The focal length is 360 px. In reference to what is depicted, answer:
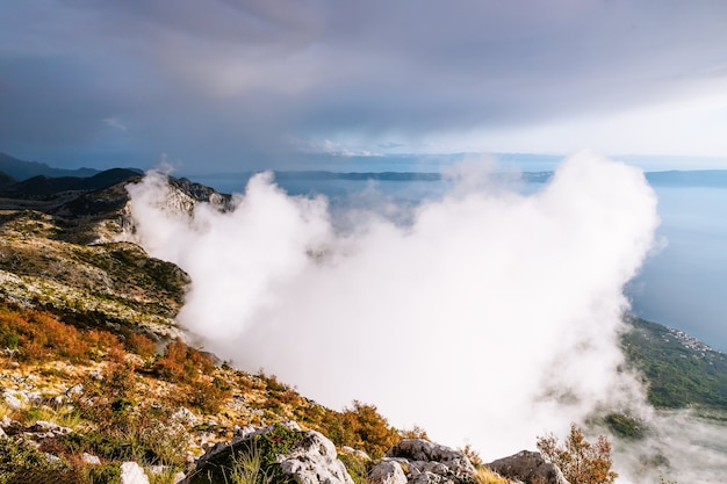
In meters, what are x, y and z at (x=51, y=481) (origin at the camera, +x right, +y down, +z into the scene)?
(-6.21, 4.76, 7.12)

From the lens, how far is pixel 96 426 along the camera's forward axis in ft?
42.3

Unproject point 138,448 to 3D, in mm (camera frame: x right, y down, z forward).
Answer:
(-6596, 6068, 10500)

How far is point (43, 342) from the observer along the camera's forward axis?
22.6 m

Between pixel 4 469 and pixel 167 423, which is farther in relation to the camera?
pixel 167 423

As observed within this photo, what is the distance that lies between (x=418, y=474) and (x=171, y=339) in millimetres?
61479

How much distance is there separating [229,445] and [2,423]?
7.28 meters

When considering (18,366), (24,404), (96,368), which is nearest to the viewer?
(24,404)

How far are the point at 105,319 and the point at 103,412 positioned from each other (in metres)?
44.7

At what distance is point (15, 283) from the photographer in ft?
173

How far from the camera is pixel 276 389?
105ft

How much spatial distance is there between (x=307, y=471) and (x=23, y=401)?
13.7 meters

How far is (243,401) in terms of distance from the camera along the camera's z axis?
25875 millimetres

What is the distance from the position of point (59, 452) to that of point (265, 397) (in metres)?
20.7

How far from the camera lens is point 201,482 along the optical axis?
8469 mm

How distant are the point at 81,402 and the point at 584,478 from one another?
2408 centimetres

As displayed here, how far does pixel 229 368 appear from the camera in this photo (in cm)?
3709

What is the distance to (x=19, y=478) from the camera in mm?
7078

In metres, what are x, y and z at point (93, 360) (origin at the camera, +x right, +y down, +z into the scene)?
(-17.97, 7.89, 23.81)

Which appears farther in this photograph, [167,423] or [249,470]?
[167,423]

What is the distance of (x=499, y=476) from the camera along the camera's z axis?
15.0 metres

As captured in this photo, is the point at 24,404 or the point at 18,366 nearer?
the point at 24,404

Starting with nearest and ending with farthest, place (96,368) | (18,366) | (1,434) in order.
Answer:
(1,434), (18,366), (96,368)
